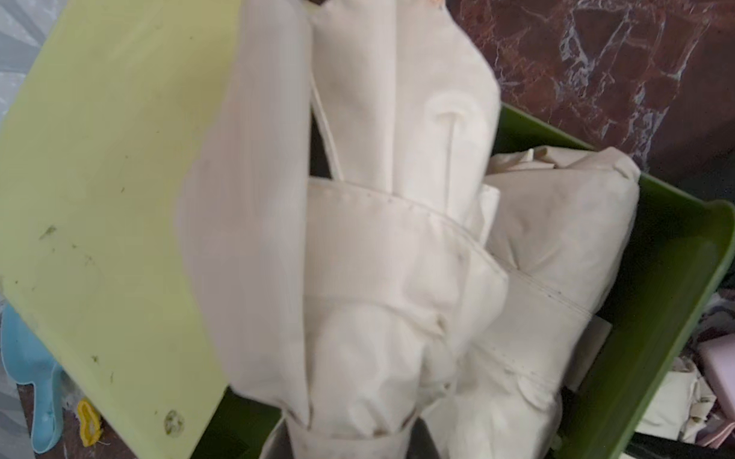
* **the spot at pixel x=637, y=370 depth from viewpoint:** 142 mm
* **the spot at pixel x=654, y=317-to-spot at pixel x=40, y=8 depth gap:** 185 mm
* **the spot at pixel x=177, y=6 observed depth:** 183 mm
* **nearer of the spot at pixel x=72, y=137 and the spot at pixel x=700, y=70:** the spot at pixel x=72, y=137
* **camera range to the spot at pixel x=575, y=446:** 152 mm
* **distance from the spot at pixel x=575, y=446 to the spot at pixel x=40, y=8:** 474 mm
